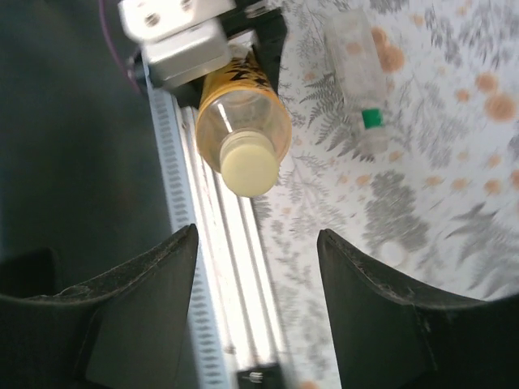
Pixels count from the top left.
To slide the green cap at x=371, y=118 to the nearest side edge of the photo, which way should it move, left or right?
Right
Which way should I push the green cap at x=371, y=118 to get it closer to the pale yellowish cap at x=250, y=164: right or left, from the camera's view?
Left
